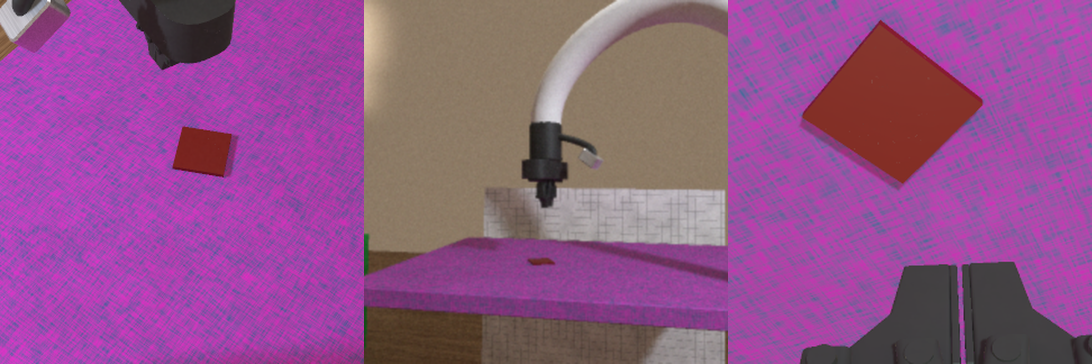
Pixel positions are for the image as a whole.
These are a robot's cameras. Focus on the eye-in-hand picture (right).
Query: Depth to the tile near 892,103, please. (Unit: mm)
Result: 230mm
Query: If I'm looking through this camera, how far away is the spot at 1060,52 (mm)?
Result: 220mm
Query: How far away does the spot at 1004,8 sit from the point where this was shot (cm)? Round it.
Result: 21cm
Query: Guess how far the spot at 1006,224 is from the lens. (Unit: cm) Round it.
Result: 27cm
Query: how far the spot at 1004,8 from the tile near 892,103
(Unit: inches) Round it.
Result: 2in
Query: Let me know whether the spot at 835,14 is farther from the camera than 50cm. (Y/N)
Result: N
